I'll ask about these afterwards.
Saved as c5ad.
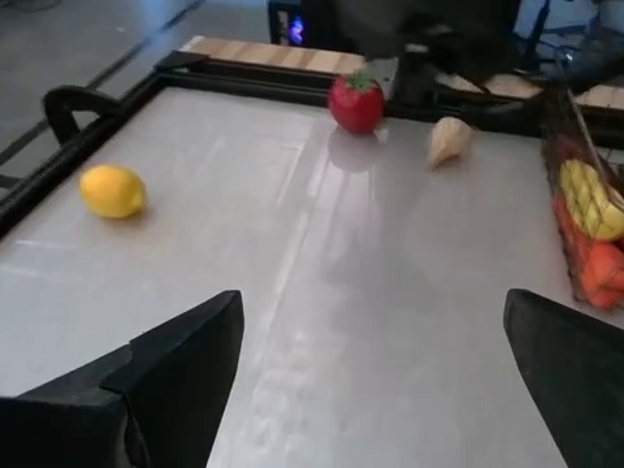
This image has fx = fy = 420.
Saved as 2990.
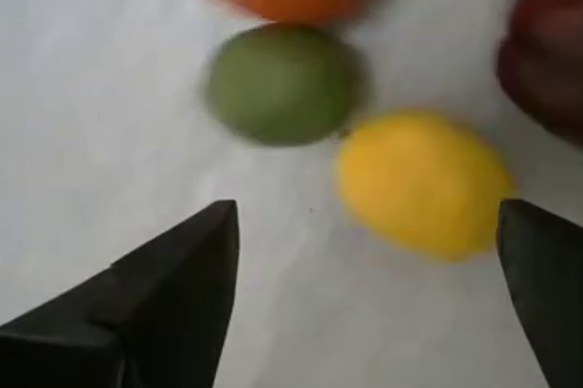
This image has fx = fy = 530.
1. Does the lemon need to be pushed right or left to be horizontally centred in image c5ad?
Right.
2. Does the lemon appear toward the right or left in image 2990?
Right.
